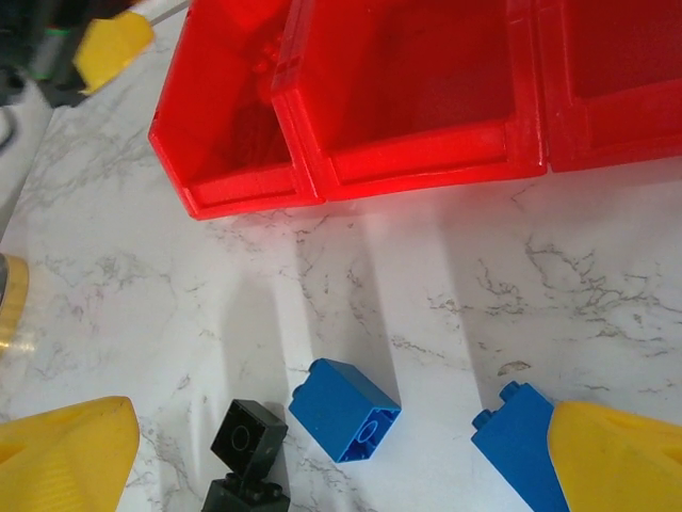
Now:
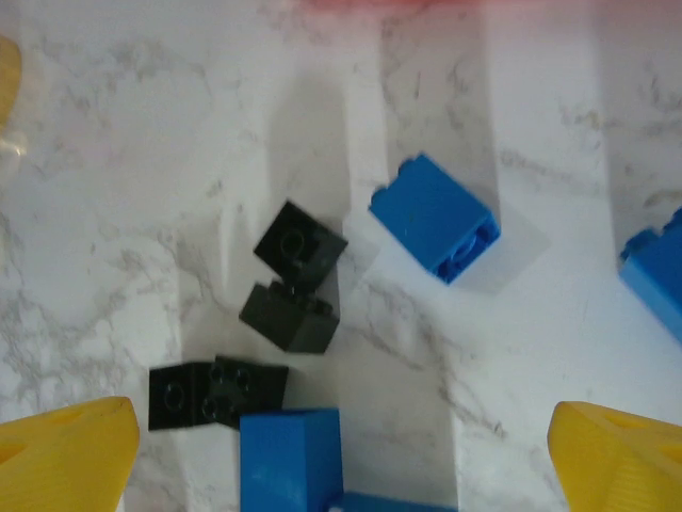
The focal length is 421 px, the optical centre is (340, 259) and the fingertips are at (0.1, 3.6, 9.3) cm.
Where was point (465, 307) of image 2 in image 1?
[383, 476]
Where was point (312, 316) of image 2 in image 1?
[258, 507]
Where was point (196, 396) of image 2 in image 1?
out of view
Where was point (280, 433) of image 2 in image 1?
out of view
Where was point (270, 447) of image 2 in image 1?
out of view
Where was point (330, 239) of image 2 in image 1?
[271, 430]
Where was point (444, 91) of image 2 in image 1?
[346, 287]
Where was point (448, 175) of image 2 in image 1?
[343, 374]
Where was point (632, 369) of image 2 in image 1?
out of view
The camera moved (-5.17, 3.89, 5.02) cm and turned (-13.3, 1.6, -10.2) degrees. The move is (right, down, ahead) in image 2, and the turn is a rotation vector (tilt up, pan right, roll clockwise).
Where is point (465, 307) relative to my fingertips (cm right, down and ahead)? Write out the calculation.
Match in image 1: (383, 476)
Lens distortion: small
Without the rotation = (383, 476) rotated by (13.3, -1.6, 10.2) degrees = (341, 367)
Parallax in x = 341 − 465 = -124 px
Pixels from centre = 341 − 340 = 1 px
Depth = (focal length × move right − pixels from centre × move ahead) ÷ parallax = (421 × (-5.17) − 1 × 5.02) ÷ (-124) = (-2176.57 − 5.02) ÷ (-124) = -2181.59 ÷ (-124) = 17.6 cm
Right of the camera = (x − centre x) × depth ÷ focal length = (465 − 340) × 17.6 ÷ 421 = 5.2 cm
Down from the camera = (y − centre y) × depth ÷ focal length = (307 − 259) × 17.6 ÷ 421 = 2.0 cm
From the fingertips = (right, down, depth) − fingertips = (5.2, 2.0, 17.6) − (0.1, 3.6, 9.3) = (5.1, -1.6, 8.3) cm
Between the fingers? no
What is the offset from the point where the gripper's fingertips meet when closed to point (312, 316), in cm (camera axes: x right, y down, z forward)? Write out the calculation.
Match in image 1: (258, 507)
Lens distortion: small
Without the rotation = (258, 507) rotated by (13.3, -1.6, 10.2) degrees = (223, 374)
Parallax in x = 223 − 312 = -89 px
Pixels from centre = 223 − 340 = -117 px
Depth = (focal length × move right − pixels from centre × move ahead) ÷ parallax = (421 × (-5.17) − (-117) × 5.02) ÷ (-89) = (-2176.57 − (-587.34)) ÷ (-89) = -1589.23 ÷ (-89) = 17.9 cm
Right of the camera = (x − centre x) × depth ÷ focal length = (312 − 340) × 17.9 ÷ 421 = -1.2 cm
Down from the camera = (y − centre y) × depth ÷ focal length = (316 − 259) × 17.9 ÷ 421 = 2.4 cm
From the fingertips = (right, down, depth) − fingertips = (-1.2, 2.4, 17.9) − (0.1, 3.6, 9.3) = (-1.3, -1.2, 8.6) cm
Between the fingers? no
